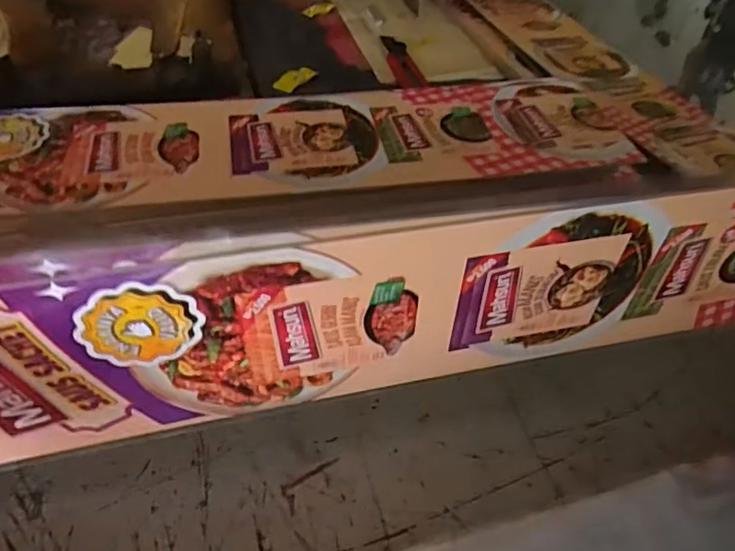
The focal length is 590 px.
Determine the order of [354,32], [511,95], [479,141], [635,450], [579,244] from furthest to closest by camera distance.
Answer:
1. [354,32]
2. [511,95]
3. [479,141]
4. [635,450]
5. [579,244]

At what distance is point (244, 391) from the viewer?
0.32 meters

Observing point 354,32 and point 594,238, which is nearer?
point 594,238

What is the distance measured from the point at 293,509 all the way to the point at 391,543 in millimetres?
57

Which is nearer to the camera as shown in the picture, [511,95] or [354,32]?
[511,95]

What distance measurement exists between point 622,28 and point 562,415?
46.98 inches

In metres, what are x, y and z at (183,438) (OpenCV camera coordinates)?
(-0.110, 0.097, 0.356)

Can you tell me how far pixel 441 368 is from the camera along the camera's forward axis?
1.126ft

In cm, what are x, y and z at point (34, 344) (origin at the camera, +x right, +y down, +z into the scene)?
(-14.3, 2.9, 25.7)

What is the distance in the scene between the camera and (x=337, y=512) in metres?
0.33

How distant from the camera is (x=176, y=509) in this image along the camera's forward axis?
0.33 m

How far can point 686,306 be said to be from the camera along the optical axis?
360 millimetres

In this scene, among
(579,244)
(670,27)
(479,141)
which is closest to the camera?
(579,244)

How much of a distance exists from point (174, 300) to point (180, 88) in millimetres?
415

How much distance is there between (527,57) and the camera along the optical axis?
0.66 meters

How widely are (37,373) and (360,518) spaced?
0.592 ft

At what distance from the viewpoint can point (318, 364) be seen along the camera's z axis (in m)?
0.32

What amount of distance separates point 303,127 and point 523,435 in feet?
0.88

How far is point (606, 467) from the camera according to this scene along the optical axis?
1.169ft

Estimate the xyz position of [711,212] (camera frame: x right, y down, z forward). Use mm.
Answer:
(176, -32, 295)

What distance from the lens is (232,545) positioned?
0.31 meters

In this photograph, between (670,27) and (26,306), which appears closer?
(26,306)

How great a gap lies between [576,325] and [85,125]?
0.37m
